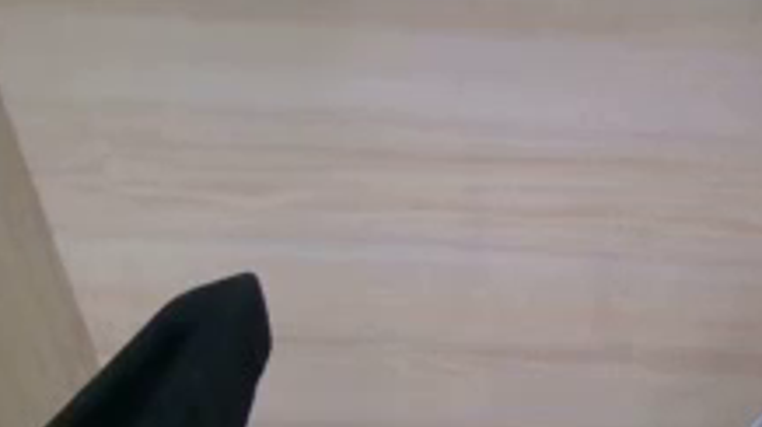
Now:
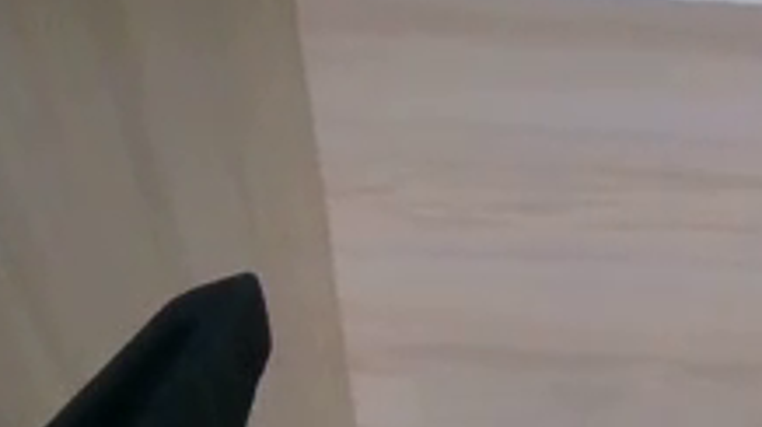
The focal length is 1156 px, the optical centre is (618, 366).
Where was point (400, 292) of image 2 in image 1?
[124, 265]
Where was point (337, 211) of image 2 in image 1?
[43, 185]
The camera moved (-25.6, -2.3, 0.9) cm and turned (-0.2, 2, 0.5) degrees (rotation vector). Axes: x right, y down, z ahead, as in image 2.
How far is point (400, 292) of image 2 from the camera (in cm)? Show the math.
Match in image 1: (124, 265)
Lens distortion: small
Without the rotation = (124, 265) rotated by (0.2, -2, -0.5) degrees = (74, 264)
Shift in x = 74 - 400 = -326 px
Pixels from centre = 74 - 618 = -544 px
Depth = (focal length * move right - pixels from centre * move ahead) / shift = (1156 * (-25.6) - (-544) * 0.9) / (-326) = (-29593.6 - (-489.6)) / (-326) = -29104 / (-326) = 89.3 cm
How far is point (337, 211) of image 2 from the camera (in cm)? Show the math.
Match in image 1: (43, 185)
Lens distortion: small
Without the rotation = (43, 185) rotated by (0.2, -2, -0.5) degrees = (-10, 183)
Shift in x = -10 - 337 = -347 px
Pixels from centre = -10 - 618 = -628 px
Depth = (focal length * move right - pixels from centre * move ahead) / shift = (1156 * (-25.6) - (-628) * 0.9) / (-347) = (-29593.6 - (-565.2)) / (-347) = -29028.4 / (-347) = 83.7 cm
